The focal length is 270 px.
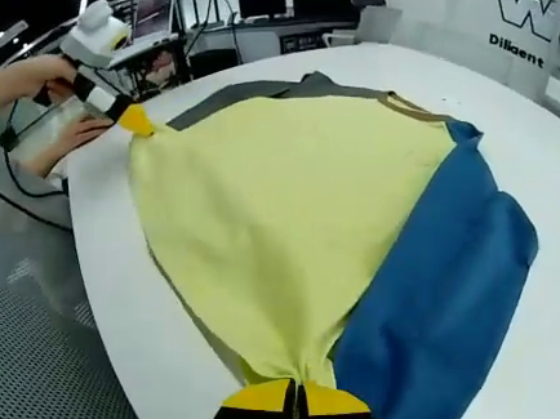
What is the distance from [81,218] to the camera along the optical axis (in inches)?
10.06

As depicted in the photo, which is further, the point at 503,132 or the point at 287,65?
the point at 287,65

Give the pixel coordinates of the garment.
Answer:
(289,213)

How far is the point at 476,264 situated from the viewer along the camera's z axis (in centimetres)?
15.4

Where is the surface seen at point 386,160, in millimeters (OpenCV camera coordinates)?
(106, -53, 259)

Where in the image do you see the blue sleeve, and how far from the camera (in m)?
[448,297], 0.142 m

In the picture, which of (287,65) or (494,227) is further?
(287,65)

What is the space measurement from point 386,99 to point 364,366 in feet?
1.277

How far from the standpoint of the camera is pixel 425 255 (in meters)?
0.161

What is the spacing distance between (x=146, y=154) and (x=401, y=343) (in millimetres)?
310

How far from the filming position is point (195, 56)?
233.9 centimetres

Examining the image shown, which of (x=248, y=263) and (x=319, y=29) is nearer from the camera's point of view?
(x=248, y=263)

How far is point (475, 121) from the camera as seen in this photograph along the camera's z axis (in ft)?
1.165

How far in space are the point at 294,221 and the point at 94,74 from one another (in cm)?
30.7

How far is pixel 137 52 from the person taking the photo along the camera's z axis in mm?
534

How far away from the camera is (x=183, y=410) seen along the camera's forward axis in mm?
113

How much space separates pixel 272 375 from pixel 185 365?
0.195ft

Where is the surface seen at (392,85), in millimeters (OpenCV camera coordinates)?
(213, -251, 462)

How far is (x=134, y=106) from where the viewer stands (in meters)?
0.279
